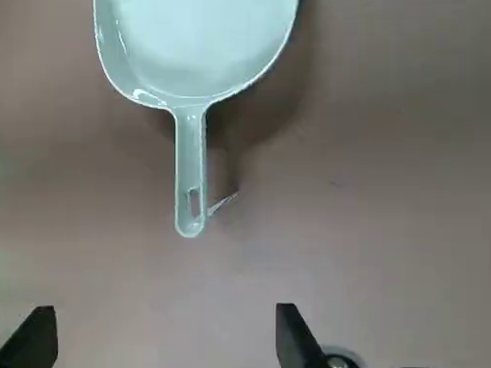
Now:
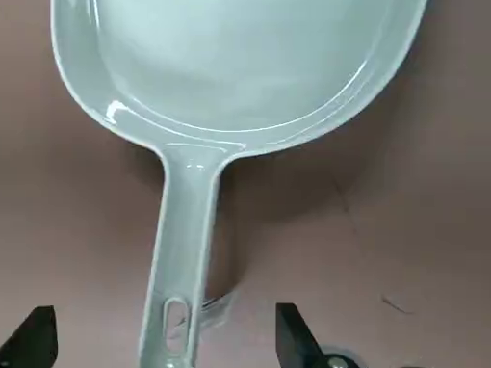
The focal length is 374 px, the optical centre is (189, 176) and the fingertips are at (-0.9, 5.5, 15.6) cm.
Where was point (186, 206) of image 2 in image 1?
[190, 139]
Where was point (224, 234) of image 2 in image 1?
[224, 161]
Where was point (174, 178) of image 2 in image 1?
[181, 124]
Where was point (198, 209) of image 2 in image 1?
[195, 136]
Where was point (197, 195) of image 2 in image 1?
[195, 131]
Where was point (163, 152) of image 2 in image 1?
[172, 110]
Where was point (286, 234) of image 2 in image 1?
[261, 153]
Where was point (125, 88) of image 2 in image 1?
[146, 82]
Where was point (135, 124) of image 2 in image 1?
[152, 100]
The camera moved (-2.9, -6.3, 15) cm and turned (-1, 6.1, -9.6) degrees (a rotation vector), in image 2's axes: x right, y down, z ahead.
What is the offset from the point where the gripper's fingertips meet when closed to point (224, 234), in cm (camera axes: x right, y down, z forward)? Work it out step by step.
Same point in image 1: (224, 161)
Lens distortion: small
Corrected for the turn = (224, 161) rotated by (1, -6.1, 9.6) degrees = (187, 157)
Parallax in y = 157 - 234 = -77 px
Pixels from centre = 157 - 176 = -19 px
Depth = (focal length * move down - pixels from centre * move ahead) / parallax = (374 * (-6.3) - (-19) * 15) / (-77) = (-2356.2 - (-285)) / (-77) = -2071.2 / (-77) = 26.9 cm
Right of the camera = (x - centre x) * depth / focal length = (224 - 189) * 26.9 / 374 = 2.5 cm
Down from the camera = (y - centre y) * depth / focal length = (234 - 176) * 26.9 / 374 = 4.2 cm
From the fingertips = (right, down, depth) - fingertips = (2.5, 4.2, 26.9) - (-0.9, 5.5, 15.6) = (3.4, -1.3, 11.3) cm
Between the fingers? no
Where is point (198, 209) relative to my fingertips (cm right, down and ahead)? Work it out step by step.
Same point in image 1: (195, 136)
Lens distortion: small
Corrected for the turn = (195, 136) rotated by (1, -6.1, 9.6) degrees = (162, 128)
Parallax in y = 128 - 209 = -81 px
Pixels from centre = 128 - 176 = -48 px
Depth = (focal length * move down - pixels from centre * move ahead) / parallax = (374 * (-6.3) - (-48) * 15) / (-81) = (-2356.2 - (-720)) / (-81) = -1636.2 / (-81) = 20.2 cm
Right of the camera = (x - centre x) * depth / focal length = (198 - 189) * 20.2 / 374 = 0.5 cm
Down from the camera = (y - centre y) * depth / focal length = (209 - 176) * 20.2 / 374 = 1.8 cm
From the fingertips = (right, down, depth) - fingertips = (0.5, 1.8, 20.2) - (-0.9, 5.5, 15.6) = (1.4, -3.7, 4.6) cm
Between the fingers? no
